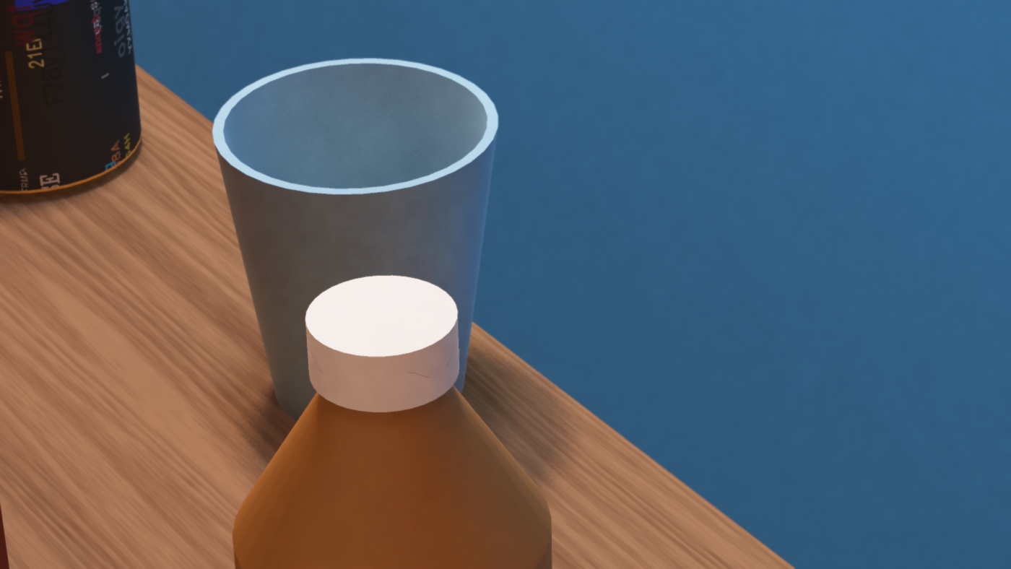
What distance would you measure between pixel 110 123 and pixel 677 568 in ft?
0.930

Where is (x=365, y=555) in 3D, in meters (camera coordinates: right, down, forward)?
(-0.028, 0.053, 0.561)

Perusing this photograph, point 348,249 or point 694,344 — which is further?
point 694,344

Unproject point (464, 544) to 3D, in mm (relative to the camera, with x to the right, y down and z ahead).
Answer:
(-8, 51, 565)

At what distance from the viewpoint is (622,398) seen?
132.5cm

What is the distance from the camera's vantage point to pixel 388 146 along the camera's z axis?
84.4 cm

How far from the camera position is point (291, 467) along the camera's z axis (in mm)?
572

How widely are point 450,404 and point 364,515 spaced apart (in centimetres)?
2.8

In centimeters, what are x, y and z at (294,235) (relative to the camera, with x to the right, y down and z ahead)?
(-5.8, -1.3, 78.2)

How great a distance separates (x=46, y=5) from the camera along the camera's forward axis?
0.911m

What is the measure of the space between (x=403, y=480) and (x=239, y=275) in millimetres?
351

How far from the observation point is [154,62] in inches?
64.97

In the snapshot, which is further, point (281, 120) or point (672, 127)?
point (672, 127)

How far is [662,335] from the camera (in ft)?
4.191

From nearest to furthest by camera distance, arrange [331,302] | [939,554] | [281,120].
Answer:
[331,302] < [281,120] < [939,554]

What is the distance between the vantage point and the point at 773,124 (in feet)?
3.787

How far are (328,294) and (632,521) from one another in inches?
9.36

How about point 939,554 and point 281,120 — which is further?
point 939,554

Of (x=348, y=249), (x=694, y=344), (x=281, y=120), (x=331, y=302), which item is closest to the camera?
(x=331, y=302)

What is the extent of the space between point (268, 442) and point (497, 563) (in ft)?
0.863

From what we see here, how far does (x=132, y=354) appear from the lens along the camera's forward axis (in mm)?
865

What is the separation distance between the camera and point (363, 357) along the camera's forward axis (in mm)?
550

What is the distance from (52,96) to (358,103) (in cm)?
13.7
